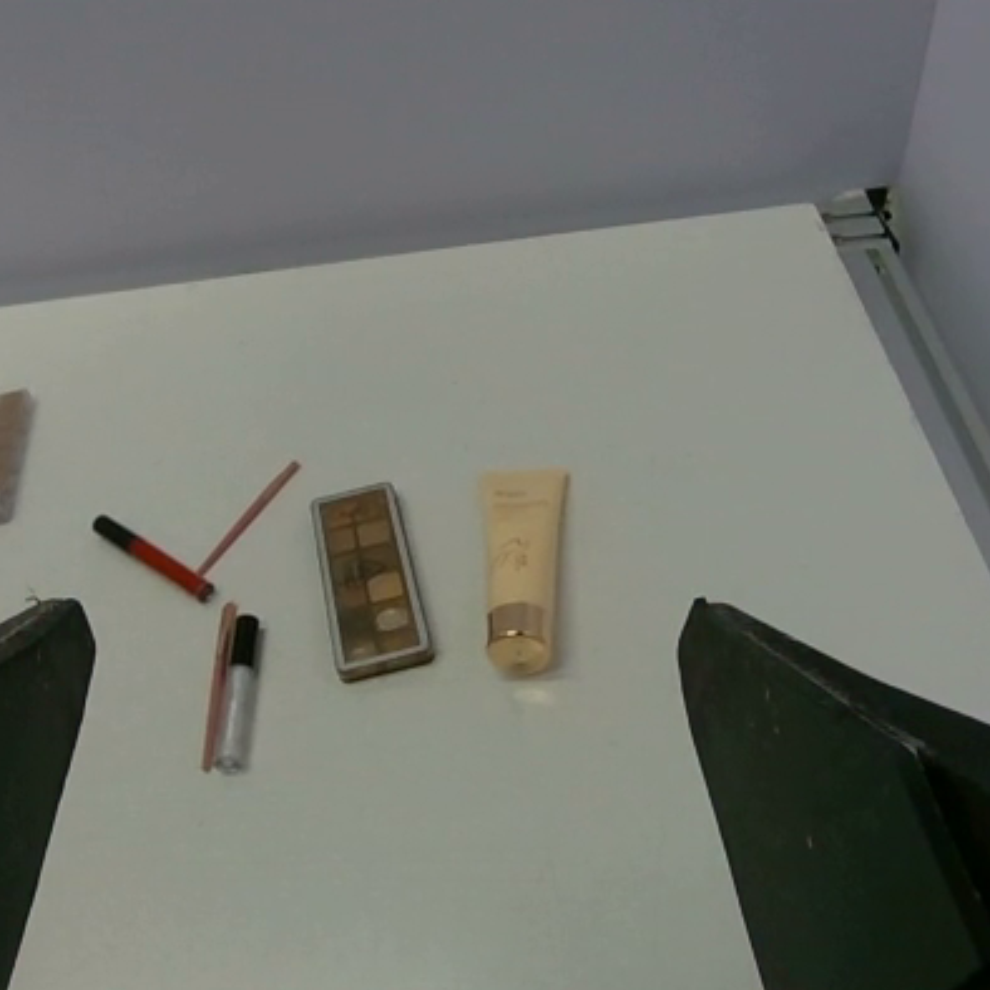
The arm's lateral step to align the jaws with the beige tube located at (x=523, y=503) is 8 centimetres to the right.
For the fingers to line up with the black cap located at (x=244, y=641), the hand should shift 7 centimetres to the left.
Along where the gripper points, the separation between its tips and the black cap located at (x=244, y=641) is 21 centimetres.
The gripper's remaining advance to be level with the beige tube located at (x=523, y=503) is 28 centimetres.
